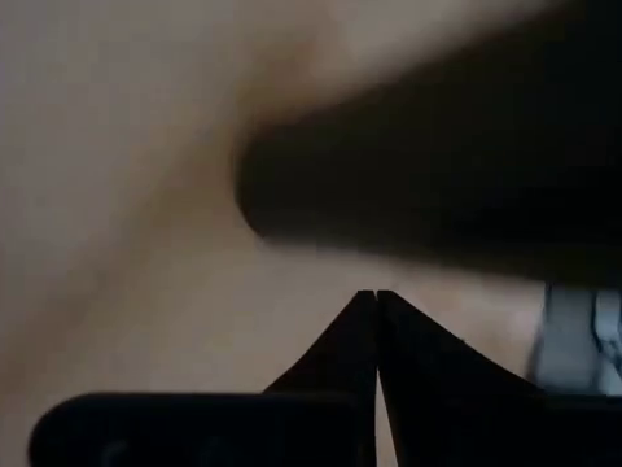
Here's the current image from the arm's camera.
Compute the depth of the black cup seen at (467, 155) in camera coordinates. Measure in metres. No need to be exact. Roughly 0.10 m
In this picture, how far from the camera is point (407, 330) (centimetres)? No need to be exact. Roughly 8 cm
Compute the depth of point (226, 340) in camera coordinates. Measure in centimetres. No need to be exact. Roughly 16 cm
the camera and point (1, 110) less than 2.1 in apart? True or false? False
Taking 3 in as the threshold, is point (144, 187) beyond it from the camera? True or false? True
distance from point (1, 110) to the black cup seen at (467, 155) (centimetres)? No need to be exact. Roughly 12 cm
